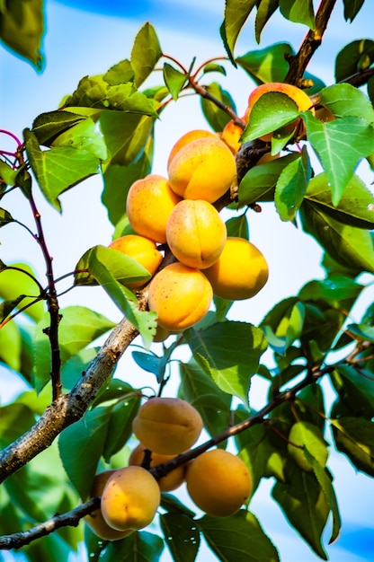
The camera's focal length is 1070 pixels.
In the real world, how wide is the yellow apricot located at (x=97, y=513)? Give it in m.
roughly 0.049 m
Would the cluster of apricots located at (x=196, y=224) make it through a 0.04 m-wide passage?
no
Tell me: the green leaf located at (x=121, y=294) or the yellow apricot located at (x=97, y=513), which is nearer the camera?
the green leaf
